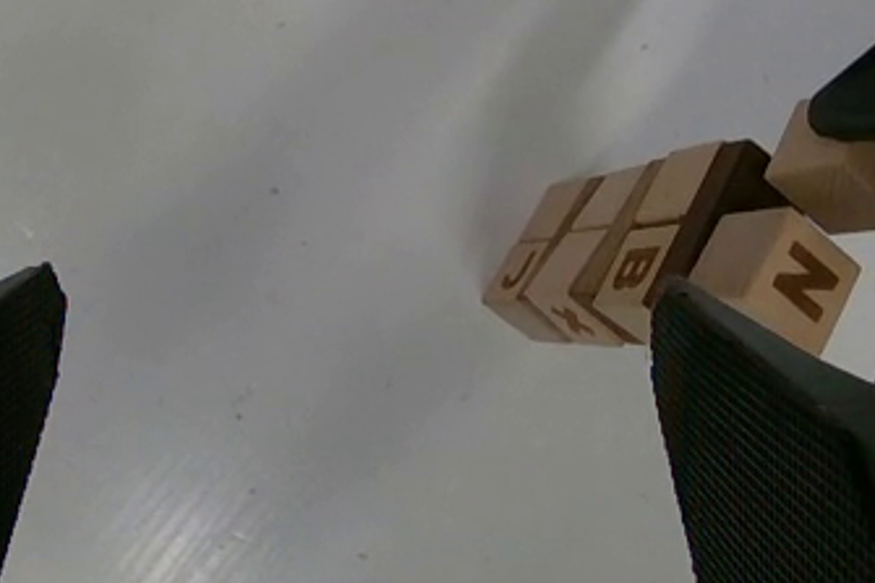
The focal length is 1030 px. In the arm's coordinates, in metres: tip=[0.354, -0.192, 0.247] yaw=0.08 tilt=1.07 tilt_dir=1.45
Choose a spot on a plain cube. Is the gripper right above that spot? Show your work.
Plain cube: at (844, 171)
Going straight down, the gripper lands at: (154, 312)
Gap right in the image ≈ 0.161 m
Gap up in the image ≈ 0.038 m
Image right, in the arm's axes = (cos(yaw), sin(yaw)) = (cos(0.08), sin(0.08)) = (0.997, 0.080)
Image up, in the arm's axes = (-sin(yaw), cos(yaw)) = (-0.080, 0.997)
Move = gap right × image right + gap up × image up = 0.161 × (0.997, 0.080) + 0.038 × (-0.080, 0.997) = (0.157, 0.051) m
New position = tip + move = (0.354, -0.192) + (0.157, 0.051) = (0.511, -0.141) m
Length of the move = √(0.157² + 0.051²) = 0.165 m
Lined up (within 0.02 m)? 0.165 ≥ 0.02, so no
